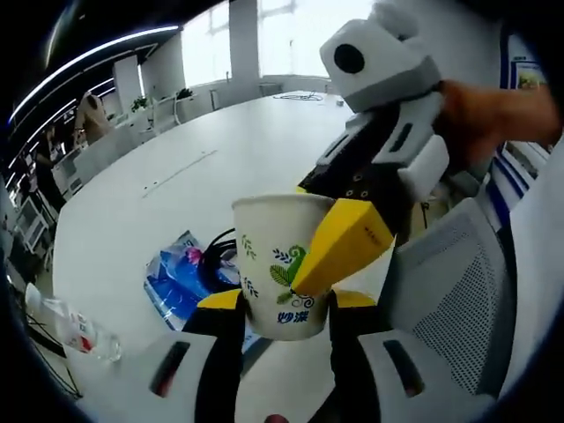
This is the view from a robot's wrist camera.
Judging by eye, the spot at <218, 114> is 101.7 centimeters from the camera.
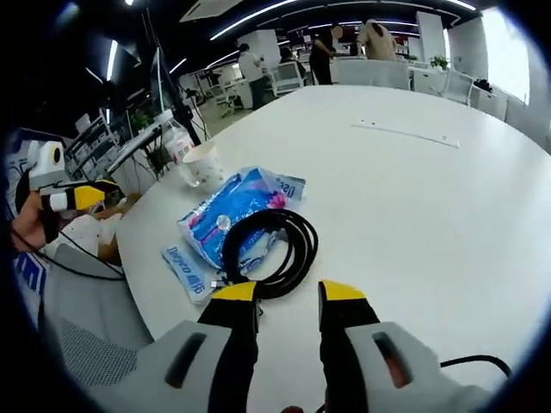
Judging by eye, the spot at <361, 89> is 72.1 centimeters from the camera.
